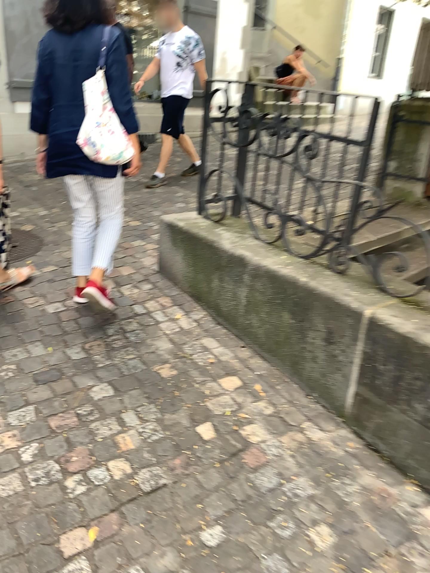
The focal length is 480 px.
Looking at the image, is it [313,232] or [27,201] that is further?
[27,201]

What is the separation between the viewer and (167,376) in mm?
2244

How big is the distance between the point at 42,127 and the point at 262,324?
1.46 metres

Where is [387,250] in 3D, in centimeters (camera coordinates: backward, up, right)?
(-214, 13, 78)

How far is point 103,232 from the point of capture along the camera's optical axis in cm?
262

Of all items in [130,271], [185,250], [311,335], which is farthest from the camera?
[130,271]

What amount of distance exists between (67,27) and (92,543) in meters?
2.11

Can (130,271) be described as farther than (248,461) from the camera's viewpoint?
Yes

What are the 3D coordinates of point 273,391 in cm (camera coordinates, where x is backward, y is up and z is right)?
(-223, -52, 28)

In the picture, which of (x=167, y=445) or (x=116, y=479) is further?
(x=167, y=445)

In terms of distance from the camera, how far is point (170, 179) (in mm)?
4973

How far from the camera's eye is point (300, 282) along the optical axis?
2.14m

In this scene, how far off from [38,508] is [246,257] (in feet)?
4.65

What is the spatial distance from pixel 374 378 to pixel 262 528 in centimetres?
73

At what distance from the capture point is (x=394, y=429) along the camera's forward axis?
1874 mm

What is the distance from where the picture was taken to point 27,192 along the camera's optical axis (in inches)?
176

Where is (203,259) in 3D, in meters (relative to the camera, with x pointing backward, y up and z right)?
(-2.75, 0.12, -0.06)

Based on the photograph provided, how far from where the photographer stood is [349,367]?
201 cm

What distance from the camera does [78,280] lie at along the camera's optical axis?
2574 millimetres

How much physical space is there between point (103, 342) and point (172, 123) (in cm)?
302

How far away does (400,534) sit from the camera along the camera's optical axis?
1.62 m

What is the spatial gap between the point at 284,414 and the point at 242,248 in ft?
2.88

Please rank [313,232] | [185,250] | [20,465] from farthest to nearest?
1. [185,250]
2. [313,232]
3. [20,465]
